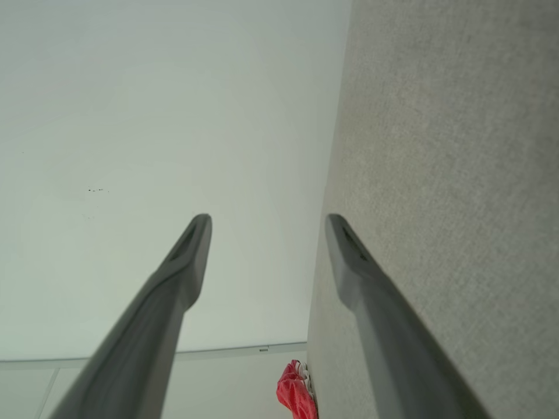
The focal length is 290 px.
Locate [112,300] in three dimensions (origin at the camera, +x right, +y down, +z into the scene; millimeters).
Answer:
(-537, 294, 881)

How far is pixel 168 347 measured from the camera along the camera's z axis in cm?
7.0

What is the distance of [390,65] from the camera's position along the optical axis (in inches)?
8.65

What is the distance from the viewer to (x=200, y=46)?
0.514 meters

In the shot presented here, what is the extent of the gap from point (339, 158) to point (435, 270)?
8.01 inches

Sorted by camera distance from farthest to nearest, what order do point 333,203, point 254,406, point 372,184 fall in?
point 254,406, point 333,203, point 372,184

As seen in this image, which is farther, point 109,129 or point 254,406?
point 254,406

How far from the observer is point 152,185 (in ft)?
2.188

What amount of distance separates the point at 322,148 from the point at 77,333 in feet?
3.423

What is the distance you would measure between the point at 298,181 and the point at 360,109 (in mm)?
427

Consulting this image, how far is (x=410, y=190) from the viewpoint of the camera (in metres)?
0.202

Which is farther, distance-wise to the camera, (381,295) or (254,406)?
(254,406)

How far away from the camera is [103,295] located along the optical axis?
0.863m

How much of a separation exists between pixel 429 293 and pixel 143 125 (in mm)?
599

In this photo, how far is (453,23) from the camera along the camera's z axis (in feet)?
0.503

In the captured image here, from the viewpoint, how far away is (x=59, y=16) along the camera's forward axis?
457mm

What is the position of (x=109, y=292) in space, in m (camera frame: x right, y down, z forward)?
(-0.533, 0.261, 0.858)

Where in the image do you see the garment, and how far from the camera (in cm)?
[294,393], 59.0 cm
